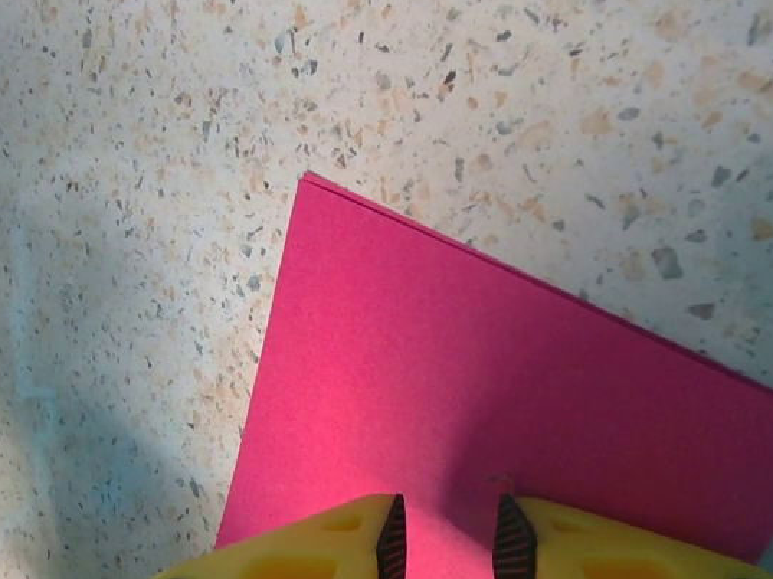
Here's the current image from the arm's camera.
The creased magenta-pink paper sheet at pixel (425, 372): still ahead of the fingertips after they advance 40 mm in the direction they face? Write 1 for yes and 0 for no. 0
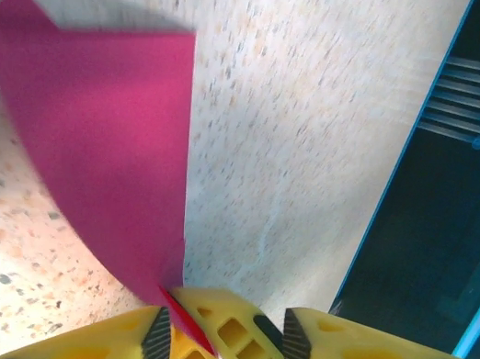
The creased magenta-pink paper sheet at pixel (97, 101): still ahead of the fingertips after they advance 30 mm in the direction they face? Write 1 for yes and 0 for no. 1
